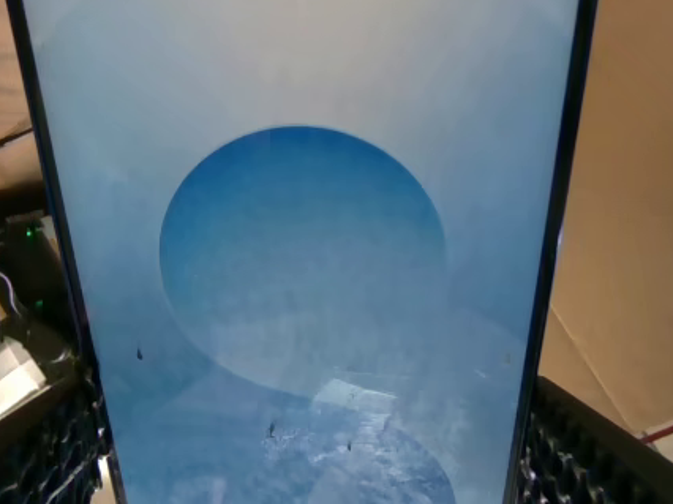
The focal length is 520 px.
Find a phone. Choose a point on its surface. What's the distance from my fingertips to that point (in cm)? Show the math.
Where the fingertips would meet: pixel (307, 401), depth ≈ 9.5 cm
Phone: pixel (305, 92), depth ≈ 6.9 cm
Forward = object depth - fingertip depth = 6.9 - 9.5 = -2.6 cm
Right of the fingertips ≈ 0.0 cm
Down from the fingertips ≈ -5.1 cm
Distance = sqrt(forward^2 + right^2 + down^2) = sqrt((-2.6)^2 + 0.0^2 + (-5.1)^2) = 5.7 cm
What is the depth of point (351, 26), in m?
0.07
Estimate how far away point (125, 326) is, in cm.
8.3
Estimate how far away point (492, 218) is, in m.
0.07
